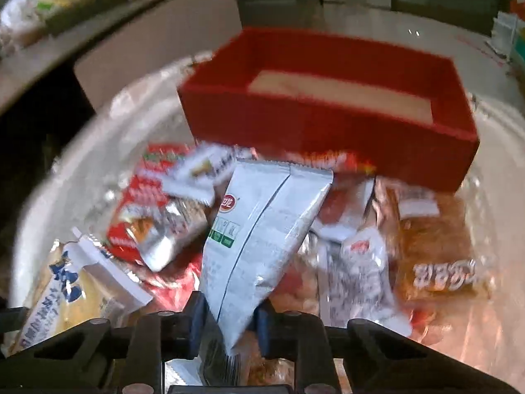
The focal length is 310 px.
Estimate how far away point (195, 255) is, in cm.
25.0
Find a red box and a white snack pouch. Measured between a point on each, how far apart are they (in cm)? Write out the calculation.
Red box: pixel (419, 149), depth ≈ 21.8 cm
White snack pouch: pixel (269, 207), depth ≈ 12.9 cm
Difference in the image plane ≈ 15.2 cm
Depth difference = 21.8 - 12.9 = 8.9 cm
Total distance = √(difference in the image plane² + depth difference²) = √(15.2² + 8.9²) = 17.6 cm
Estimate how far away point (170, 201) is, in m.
0.270
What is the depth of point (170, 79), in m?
0.429
